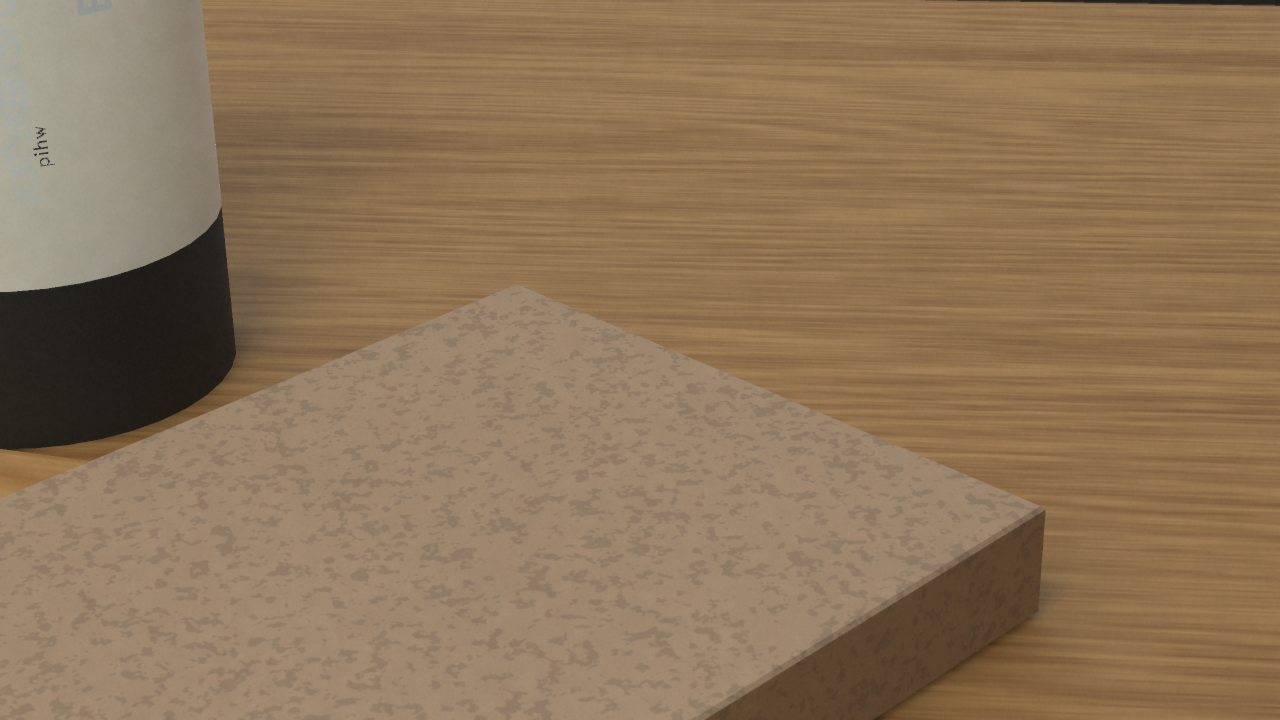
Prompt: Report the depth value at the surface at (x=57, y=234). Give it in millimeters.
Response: 522 millimeters

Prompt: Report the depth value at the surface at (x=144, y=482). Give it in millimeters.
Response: 477 millimeters

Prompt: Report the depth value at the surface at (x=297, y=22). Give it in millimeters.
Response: 819 millimeters

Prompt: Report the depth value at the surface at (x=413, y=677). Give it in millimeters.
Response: 413 millimeters

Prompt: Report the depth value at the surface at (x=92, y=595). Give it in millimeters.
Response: 439 millimeters

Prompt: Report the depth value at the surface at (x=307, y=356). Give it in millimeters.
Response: 585 millimeters

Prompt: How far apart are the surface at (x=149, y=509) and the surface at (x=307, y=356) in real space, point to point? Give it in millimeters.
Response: 123 millimeters

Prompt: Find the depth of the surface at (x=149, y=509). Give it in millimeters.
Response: 467 millimeters

